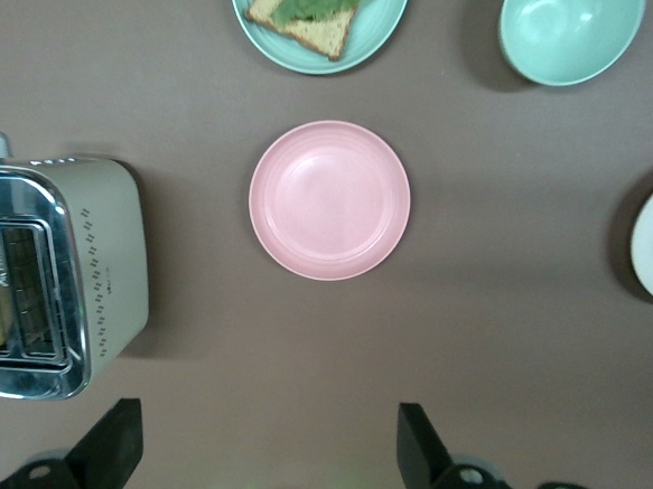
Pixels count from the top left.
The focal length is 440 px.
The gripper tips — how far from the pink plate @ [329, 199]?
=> 16.5 in.
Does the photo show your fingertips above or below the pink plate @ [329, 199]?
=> Below.
